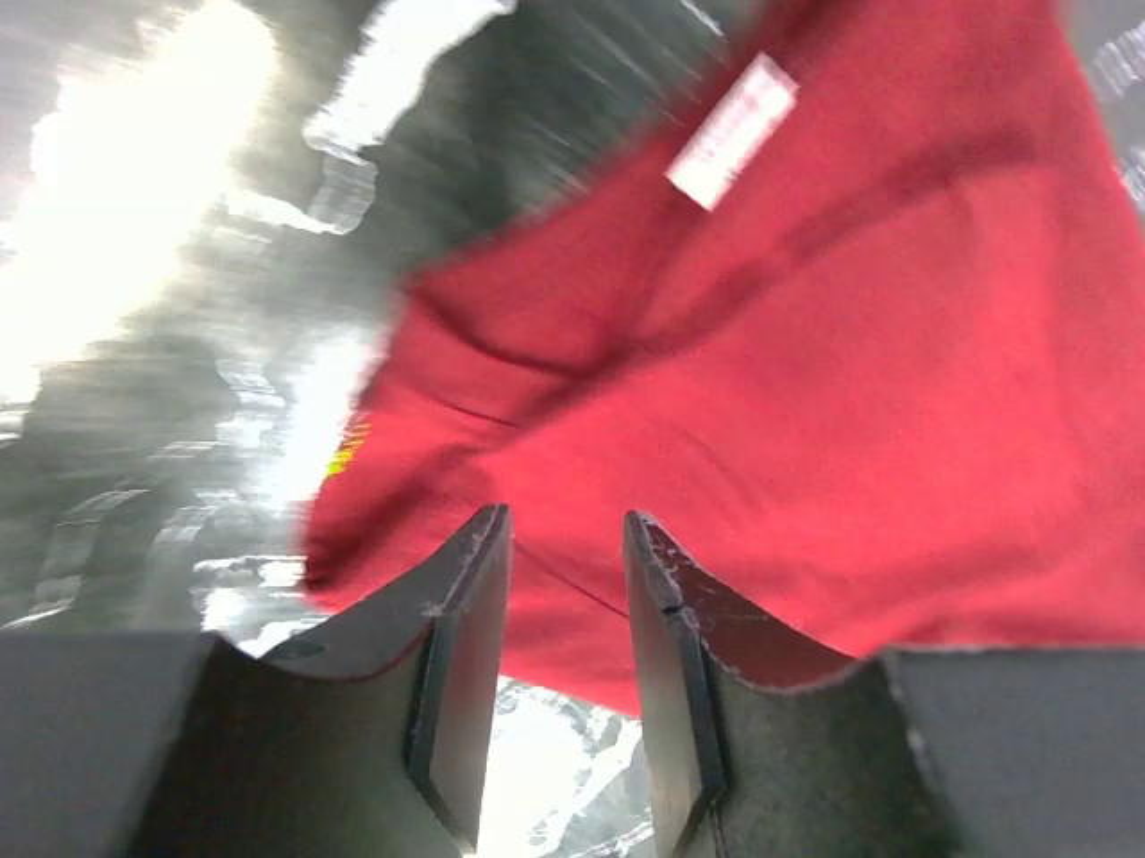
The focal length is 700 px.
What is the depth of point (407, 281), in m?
0.180
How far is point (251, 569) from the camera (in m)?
0.214
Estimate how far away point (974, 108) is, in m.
0.177
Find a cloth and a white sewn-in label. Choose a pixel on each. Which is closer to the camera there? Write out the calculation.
Cloth: at (861, 376), depth ≈ 21.6 cm
White sewn-in label: at (734, 133), depth ≈ 17.1 cm
Comparison: 17.1 < 21.6
Closer to the camera: white sewn-in label
